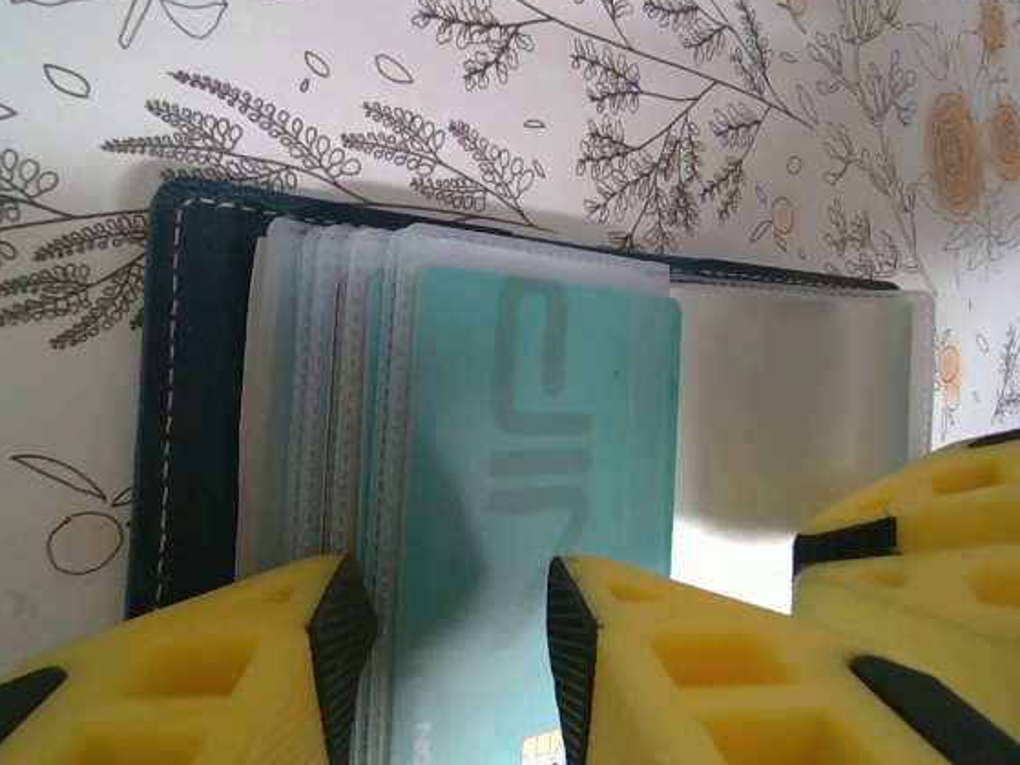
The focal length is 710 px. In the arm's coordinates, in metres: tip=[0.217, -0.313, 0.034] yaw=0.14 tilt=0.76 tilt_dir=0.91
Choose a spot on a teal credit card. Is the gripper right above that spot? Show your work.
Teal credit card: at (528, 419)
Spot straight below the gripper: (434, 578)
Gap right in the image ≈ 0.016 m
Gap up in the image ≈ 0.022 m
Image right, in the arm's axes = (cos(yaw), sin(yaw)) = (cos(0.14), sin(0.14)) = (0.990, 0.140)
Image up, in the arm's axes = (-sin(yaw), cos(yaw)) = (-0.140, 0.990)
Move = gap right × image right + gap up × image up = 0.016 × (0.990, 0.140) + 0.022 × (-0.140, 0.990) = (0.013, 0.024) m
Goal = tip + move = (0.217, -0.313) + (0.013, 0.024) = (0.230, -0.289) m
Length of the move = √(0.013² + 0.024²) = 0.027 m
Lined up (within 0.02 m)? 0.027 ≥ 0.02, so no
